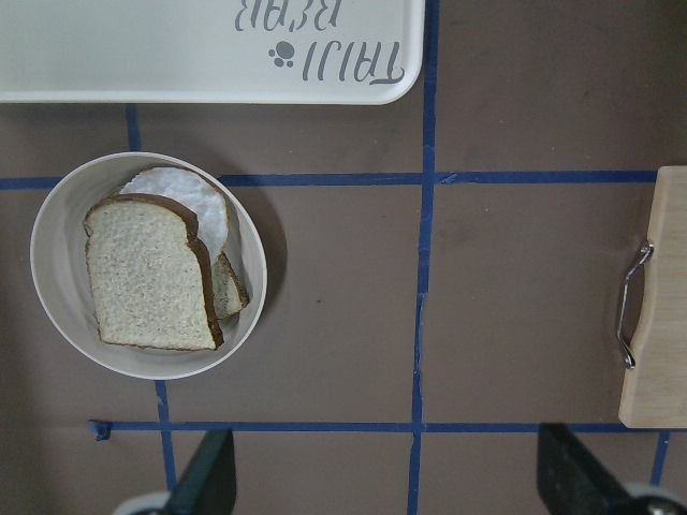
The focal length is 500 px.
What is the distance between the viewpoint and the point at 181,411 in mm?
483

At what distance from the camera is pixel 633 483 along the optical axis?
0.488 metres

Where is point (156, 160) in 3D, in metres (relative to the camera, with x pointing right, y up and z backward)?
(-0.152, 0.078, -0.401)

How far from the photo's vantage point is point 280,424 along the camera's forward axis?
1.584 feet

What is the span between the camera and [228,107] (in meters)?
0.408

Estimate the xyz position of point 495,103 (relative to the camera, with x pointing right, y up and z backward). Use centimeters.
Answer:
(12.0, 12.4, -40.0)

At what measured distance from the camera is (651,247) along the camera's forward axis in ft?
1.357

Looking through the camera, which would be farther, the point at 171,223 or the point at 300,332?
the point at 300,332

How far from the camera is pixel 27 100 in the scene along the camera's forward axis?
0.399 meters

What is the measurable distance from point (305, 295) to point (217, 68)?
20.3 cm

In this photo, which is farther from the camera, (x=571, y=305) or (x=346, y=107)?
(x=571, y=305)

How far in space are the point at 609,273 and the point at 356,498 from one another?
0.323m

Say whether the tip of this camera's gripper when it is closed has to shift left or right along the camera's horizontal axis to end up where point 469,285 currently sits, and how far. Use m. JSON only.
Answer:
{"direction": "right", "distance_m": 0.097}

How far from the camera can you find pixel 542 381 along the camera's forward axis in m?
0.463

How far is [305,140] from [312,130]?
0.033 ft

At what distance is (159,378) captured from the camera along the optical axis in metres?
0.445

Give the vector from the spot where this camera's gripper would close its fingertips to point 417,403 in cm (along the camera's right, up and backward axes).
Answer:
(5.6, -8.1, -31.2)

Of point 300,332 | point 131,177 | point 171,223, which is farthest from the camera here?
point 300,332

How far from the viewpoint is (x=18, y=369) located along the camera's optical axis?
0.477m

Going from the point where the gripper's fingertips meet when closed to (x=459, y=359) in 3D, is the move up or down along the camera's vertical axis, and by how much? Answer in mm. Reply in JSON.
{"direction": "down", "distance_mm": 37}

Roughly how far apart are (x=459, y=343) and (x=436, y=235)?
0.104 m

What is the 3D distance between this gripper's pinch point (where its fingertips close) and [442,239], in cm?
28.9

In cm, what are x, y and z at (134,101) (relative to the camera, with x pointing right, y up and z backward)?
(-16.9, 12.5, -39.9)

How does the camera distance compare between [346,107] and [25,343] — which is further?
[25,343]

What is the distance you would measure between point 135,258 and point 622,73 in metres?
0.415

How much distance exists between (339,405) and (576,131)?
31.8 centimetres

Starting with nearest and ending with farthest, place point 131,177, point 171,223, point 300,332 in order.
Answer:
point 171,223
point 131,177
point 300,332
